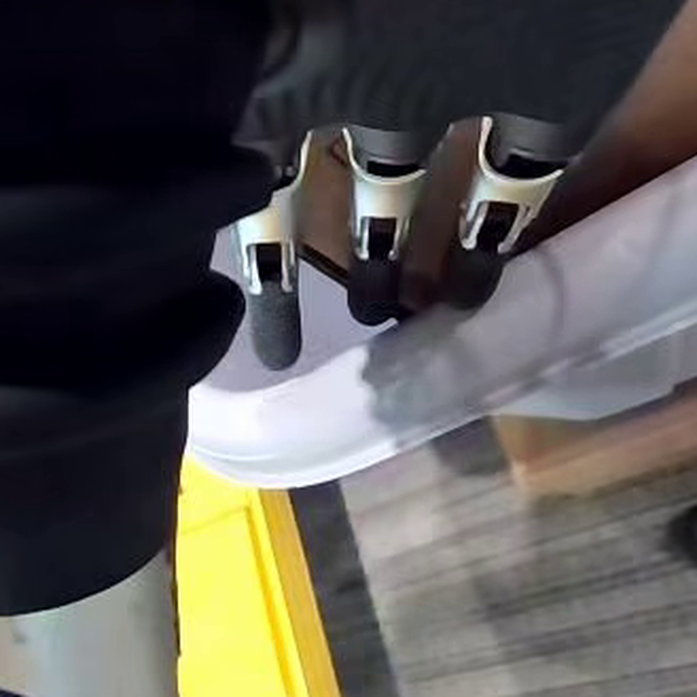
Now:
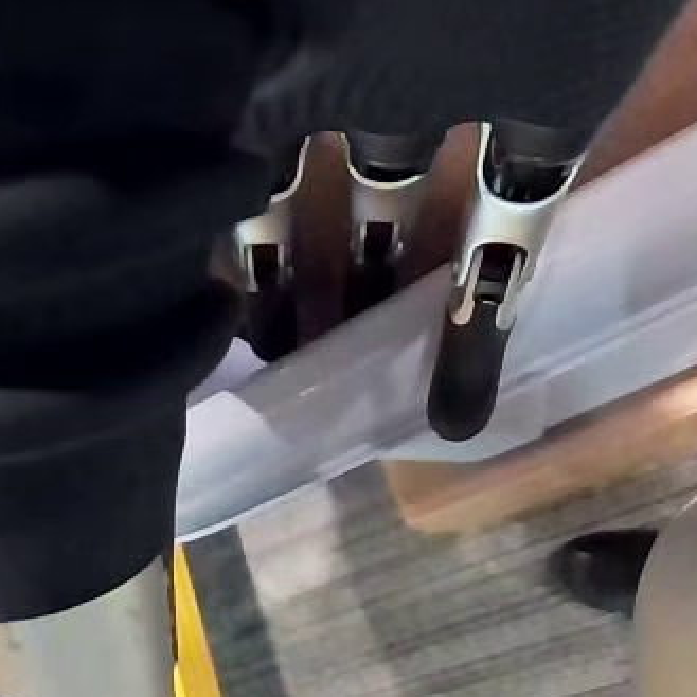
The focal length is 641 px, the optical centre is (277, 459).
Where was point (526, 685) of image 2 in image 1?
[638, 652]
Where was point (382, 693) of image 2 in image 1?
[483, 653]
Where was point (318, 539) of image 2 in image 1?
[422, 498]
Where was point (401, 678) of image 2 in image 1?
[503, 639]
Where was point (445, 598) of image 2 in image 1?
[554, 561]
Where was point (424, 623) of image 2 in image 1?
[530, 586]
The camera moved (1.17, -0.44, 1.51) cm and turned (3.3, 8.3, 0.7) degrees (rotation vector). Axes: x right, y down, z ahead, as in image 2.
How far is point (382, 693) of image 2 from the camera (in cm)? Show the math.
In image 1: (483, 653)
Lens distortion: small
Corrected for the turn = (483, 653) rotated by (-3.3, -8.3, -0.7) degrees = (390, 684)
Shift in y = 684 − 693 = -9 px, too small to triangulate
Depth by eye ≈ 63.0 cm
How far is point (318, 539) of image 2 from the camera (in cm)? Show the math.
In image 1: (422, 498)
Lens distortion: small
Corrected for the turn = (422, 498) rotated by (-3.3, -8.3, -0.7) degrees = (328, 533)
Shift in x = 328 − 318 = 10 px
Pixels from centre = 328 − 277 = 51 px
Depth = (focal length × move right − pixels from centre × move ahead) / shift = (641 × 1.17 − 51 × 1.51) / 10 = (749.97 − 77.01) / 10 = 672.96 / 10 = 67.3 cm
